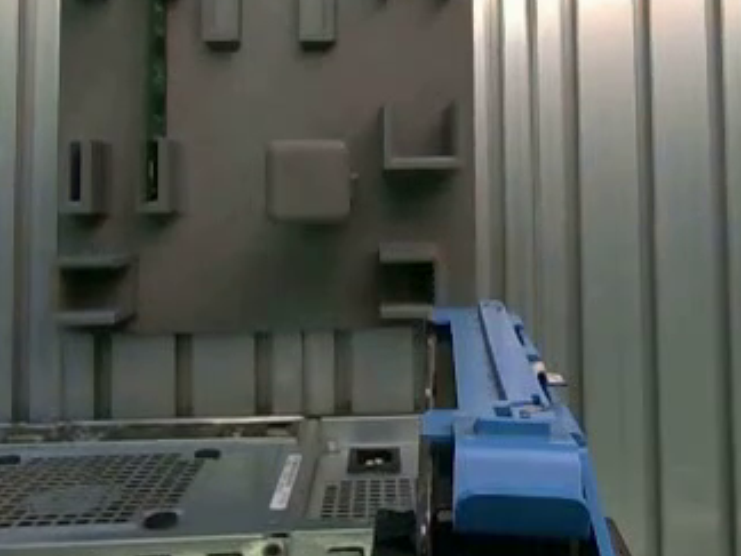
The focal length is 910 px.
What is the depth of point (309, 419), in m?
0.440
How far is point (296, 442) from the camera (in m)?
0.390
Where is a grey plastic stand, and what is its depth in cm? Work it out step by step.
Pixel: (271, 81)
Edges: (60, 117), (472, 117)
Apparent span = 472 − 60 = 412 px
Real span ≈ 20.4 cm
Depth = focal length × real span / apparent span = 910 × 20.4 / 412 = 45.1 cm
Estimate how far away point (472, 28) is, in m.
0.465
